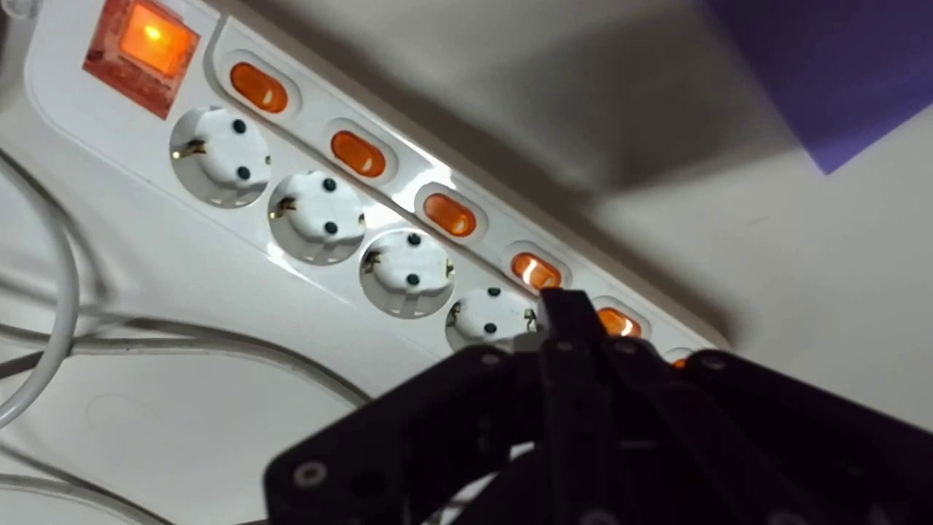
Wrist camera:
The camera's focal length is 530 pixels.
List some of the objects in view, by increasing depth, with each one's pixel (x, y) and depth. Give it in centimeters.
purple paper: [842, 74]; 21.4 cm
white power strip: [350, 203]; 21.6 cm
white cable: [57, 348]; 24.9 cm
gray cable: [267, 354]; 27.4 cm
white cable: [61, 491]; 31.9 cm
gray cable: [106, 496]; 32.5 cm

